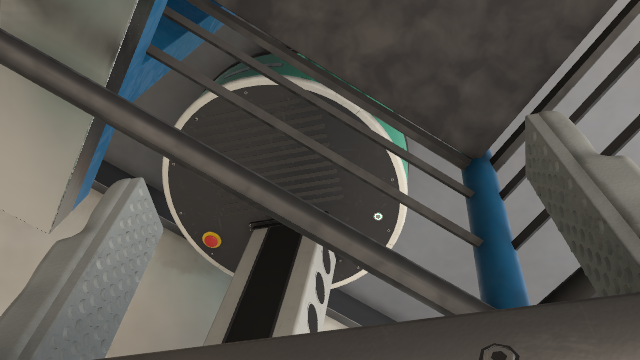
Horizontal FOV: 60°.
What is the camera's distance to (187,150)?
0.432m

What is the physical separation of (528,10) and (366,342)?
0.645 m

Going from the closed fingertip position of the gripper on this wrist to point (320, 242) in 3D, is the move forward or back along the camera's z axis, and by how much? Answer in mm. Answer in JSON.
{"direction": "forward", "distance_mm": 289}

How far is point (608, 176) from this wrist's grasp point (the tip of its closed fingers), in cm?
7.4

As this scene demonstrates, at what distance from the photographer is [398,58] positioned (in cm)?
68.6

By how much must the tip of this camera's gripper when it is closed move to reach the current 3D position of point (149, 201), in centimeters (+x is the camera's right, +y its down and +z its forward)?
(-5.5, 0.8, 0.1)

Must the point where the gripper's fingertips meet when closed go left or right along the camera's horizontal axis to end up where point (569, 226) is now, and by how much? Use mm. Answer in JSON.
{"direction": "right", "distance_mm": 55}

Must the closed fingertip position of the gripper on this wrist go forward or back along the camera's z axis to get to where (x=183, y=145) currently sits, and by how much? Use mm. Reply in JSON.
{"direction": "forward", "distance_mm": 267}

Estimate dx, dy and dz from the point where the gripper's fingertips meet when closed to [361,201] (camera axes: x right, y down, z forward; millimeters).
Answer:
(90, 50, 1089)

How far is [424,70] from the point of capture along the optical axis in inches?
27.10

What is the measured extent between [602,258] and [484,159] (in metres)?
0.644

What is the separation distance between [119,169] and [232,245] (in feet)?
1.628

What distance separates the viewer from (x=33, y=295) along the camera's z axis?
0.399 feet

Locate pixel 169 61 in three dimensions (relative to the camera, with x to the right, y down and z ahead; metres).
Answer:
(-0.144, -0.114, 0.534)

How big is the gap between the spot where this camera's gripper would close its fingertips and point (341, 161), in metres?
0.396

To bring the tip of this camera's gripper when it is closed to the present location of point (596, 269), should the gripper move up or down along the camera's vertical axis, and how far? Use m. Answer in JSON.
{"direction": "down", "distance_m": 0.020}

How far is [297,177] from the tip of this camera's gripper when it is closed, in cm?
108.2

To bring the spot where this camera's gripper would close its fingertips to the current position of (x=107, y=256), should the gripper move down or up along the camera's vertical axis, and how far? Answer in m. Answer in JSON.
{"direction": "down", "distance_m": 0.020}

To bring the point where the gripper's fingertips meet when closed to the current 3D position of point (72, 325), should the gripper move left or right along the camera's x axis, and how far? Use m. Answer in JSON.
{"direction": "left", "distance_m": 0.057}

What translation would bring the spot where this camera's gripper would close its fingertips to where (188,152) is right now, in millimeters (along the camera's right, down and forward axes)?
(-106, -20, 267)
